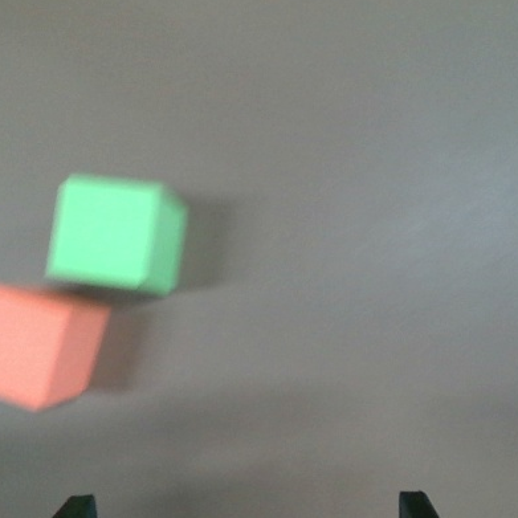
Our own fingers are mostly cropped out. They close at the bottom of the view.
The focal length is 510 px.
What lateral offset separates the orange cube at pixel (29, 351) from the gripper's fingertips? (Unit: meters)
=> 0.141 to the left
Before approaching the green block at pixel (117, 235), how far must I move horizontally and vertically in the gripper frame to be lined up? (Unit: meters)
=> 0.087 to the left, 0.089 up
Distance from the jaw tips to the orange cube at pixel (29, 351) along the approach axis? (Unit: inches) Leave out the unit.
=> 5.9
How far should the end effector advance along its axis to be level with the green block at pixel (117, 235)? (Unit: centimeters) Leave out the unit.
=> 15.4
